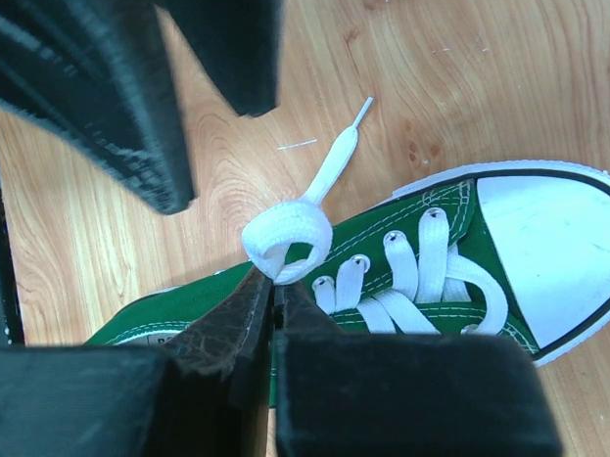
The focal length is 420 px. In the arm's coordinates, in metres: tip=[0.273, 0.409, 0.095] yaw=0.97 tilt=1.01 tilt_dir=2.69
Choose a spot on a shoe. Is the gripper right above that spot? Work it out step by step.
Shoe: at (500, 249)
Going straight down, the gripper lands at: (319, 269)
Error right in the image ≈ 0.080 m
Error up in the image ≈ 0.007 m
Image right, in the arm's axes = (cos(yaw), sin(yaw)) = (cos(0.97), sin(0.97)) = (0.565, 0.825)
Image up, in the arm's axes = (-sin(yaw), cos(yaw)) = (-0.825, 0.565)
Move = error right × image right + error up × image up = 0.080 × (0.565, 0.825) + 0.007 × (-0.825, 0.565) = (0.039, 0.070) m
New position = tip + move = (0.273, 0.409) + (0.039, 0.070) = (0.312, 0.479) m
Distance to move = √(0.039² + 0.070²) = 0.080 m
Lined up (within 0.02 m)? 0.080 ≥ 0.02, so no
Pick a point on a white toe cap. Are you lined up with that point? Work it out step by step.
White toe cap: at (558, 222)
Going straight down, the gripper lands at: (319, 269)
Error right in the image ≈ 0.101 m
Error up in the image ≈ 0.017 m
Image right, in the arm's axes = (cos(yaw), sin(yaw)) = (cos(0.97), sin(0.97)) = (0.565, 0.825)
Image up, in the arm's axes = (-sin(yaw), cos(yaw)) = (-0.825, 0.565)
Move = error right × image right + error up × image up = 0.101 × (0.565, 0.825) + 0.017 × (-0.825, 0.565) = (0.043, 0.093) m
New position = tip + move = (0.273, 0.409) + (0.043, 0.093) = (0.316, 0.502) m
Distance to move = √(0.043² + 0.093²) = 0.102 m
Lined up (within 0.02 m)? 0.102 ≥ 0.02, so no
